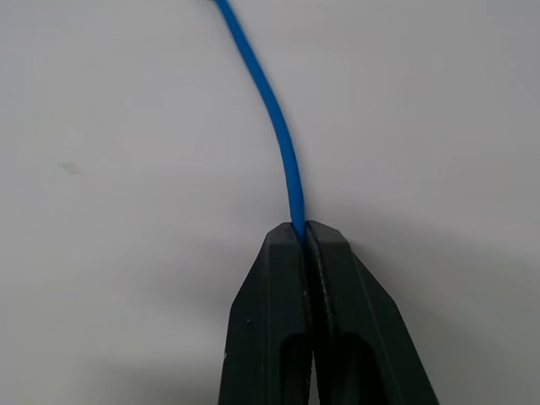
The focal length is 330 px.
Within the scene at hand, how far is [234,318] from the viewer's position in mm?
64

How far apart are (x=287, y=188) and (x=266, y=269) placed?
0.04m

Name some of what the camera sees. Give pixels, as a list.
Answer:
- blue cable (275, 117)

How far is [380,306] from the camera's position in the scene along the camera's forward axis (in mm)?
65

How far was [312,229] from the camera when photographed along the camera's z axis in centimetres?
8.5

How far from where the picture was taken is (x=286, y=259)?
71mm

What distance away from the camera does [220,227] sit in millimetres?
103

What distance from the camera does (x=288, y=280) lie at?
0.07 metres

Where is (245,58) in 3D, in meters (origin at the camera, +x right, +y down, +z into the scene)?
(-0.008, -0.051, 0.114)

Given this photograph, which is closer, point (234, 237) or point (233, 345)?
point (233, 345)

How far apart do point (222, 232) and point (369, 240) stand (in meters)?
0.04

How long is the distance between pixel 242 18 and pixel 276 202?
0.230 ft

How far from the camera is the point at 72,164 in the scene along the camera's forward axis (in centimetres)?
12.2

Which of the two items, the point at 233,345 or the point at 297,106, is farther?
the point at 297,106

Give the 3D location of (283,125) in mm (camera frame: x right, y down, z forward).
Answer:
(4, -25, 106)

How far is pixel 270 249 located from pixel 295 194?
28mm

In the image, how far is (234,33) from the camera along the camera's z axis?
0.12 meters
